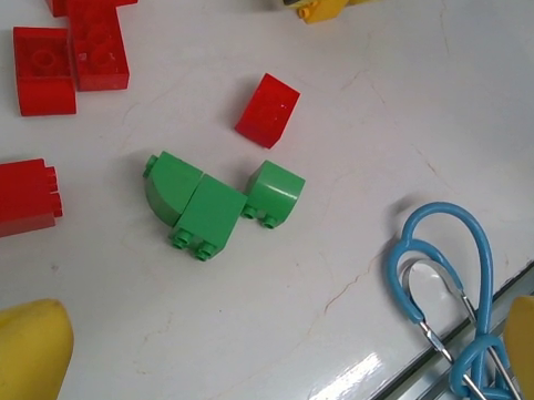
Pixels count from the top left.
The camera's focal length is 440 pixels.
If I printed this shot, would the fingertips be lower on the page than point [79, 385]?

no

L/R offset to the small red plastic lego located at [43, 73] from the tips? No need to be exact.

15 centimetres left

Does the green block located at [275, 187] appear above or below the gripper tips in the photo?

above

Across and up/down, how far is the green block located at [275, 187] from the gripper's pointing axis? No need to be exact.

1 centimetre left and 7 centimetres down

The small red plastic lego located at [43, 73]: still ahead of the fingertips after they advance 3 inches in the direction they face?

yes

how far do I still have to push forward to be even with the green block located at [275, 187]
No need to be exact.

about 18 centimetres

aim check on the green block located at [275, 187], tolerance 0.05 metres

no

